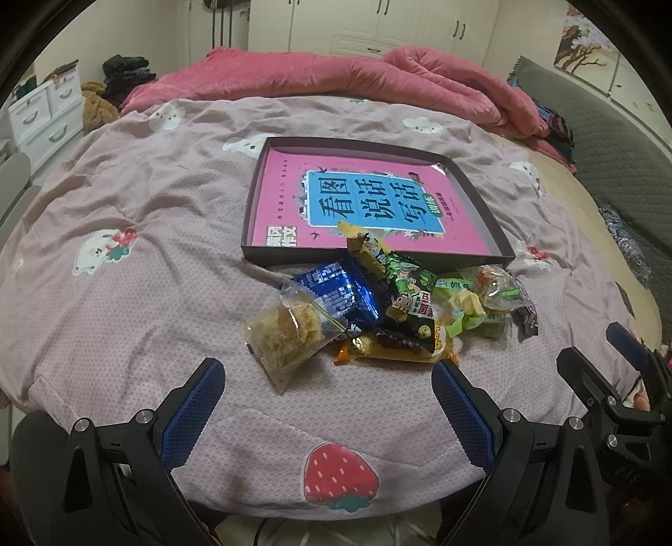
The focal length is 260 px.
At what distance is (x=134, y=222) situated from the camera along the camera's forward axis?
247 millimetres

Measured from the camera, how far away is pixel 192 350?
0.176 m

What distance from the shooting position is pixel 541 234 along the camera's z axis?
0.335 m

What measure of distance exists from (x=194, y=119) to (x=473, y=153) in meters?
0.581

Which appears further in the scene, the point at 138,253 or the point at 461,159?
the point at 461,159

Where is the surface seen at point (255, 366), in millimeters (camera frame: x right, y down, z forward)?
(-56, 59, 183)

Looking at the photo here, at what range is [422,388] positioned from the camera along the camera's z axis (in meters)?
0.185

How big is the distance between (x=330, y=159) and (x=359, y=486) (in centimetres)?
39.5

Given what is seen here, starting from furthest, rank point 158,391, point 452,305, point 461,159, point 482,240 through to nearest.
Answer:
point 461,159
point 482,240
point 452,305
point 158,391

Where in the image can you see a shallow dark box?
[482, 197]

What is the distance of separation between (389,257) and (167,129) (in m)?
0.499

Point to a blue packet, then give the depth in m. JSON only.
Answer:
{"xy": [340, 294], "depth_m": 0.192}

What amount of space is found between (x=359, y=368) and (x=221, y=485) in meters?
0.141

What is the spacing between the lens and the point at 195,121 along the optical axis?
0.392 m

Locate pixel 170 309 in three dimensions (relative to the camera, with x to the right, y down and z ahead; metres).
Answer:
(-0.135, 0.019, 0.188)

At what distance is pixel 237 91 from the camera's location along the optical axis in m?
0.500

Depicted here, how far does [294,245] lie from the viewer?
253 mm

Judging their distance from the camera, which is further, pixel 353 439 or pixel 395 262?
pixel 395 262

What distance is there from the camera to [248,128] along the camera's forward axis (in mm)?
368
